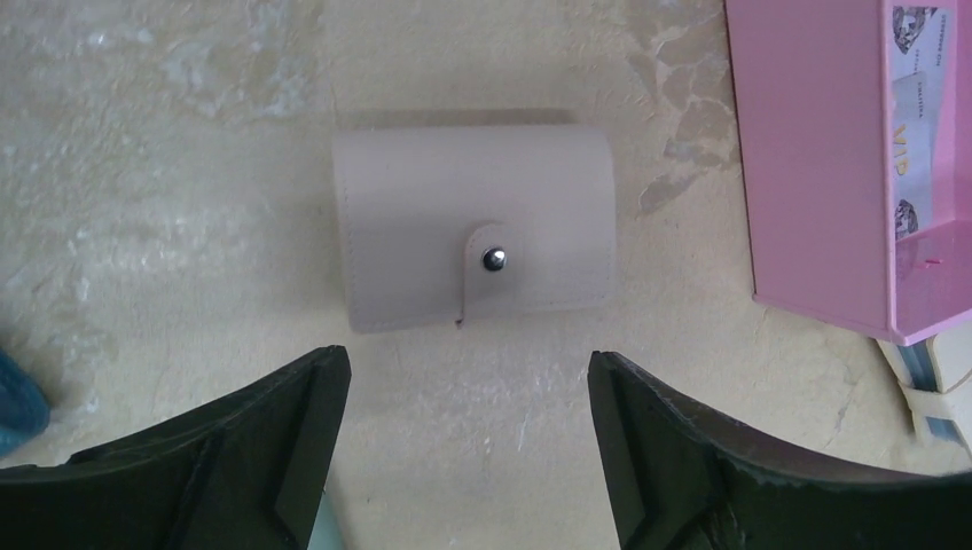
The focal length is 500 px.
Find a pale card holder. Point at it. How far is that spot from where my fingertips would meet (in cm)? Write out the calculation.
Where the fingertips would meet: pixel (467, 359), depth ≈ 14.8 cm
Pale card holder: pixel (456, 194), depth ≈ 17.4 cm
Ahead = object depth − fingertip depth = 17.4 − 14.8 = 2.6 cm
Right of the fingertips ≈ -0.5 cm
Down from the fingertips ≈ -5.4 cm
Distance = √(ahead² + right² + down²) = √(2.6² + (-0.5)² + (-5.4)²) = 6.0 cm
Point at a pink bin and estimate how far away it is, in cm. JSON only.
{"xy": [872, 283], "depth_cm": 19.2}
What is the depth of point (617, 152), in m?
0.223
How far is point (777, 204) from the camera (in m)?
0.227
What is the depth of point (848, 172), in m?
0.189
